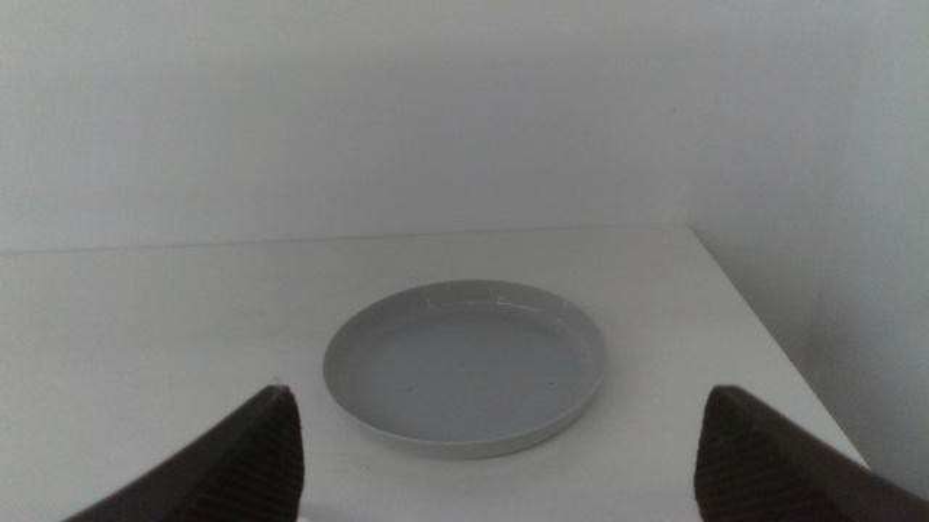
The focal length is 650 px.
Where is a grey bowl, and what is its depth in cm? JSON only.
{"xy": [462, 367], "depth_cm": 44.5}
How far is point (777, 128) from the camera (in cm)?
60.5
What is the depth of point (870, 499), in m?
0.078
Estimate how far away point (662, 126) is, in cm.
60.2
